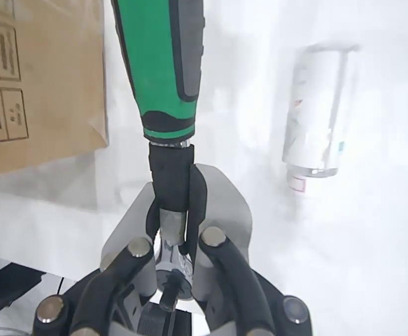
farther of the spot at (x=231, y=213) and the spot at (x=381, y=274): spot at (x=381, y=274)
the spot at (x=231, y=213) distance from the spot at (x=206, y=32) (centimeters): 18.6
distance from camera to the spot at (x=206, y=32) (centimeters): 21.5
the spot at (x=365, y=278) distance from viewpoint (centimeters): 24.4
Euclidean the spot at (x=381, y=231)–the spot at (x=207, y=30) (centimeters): 24.4
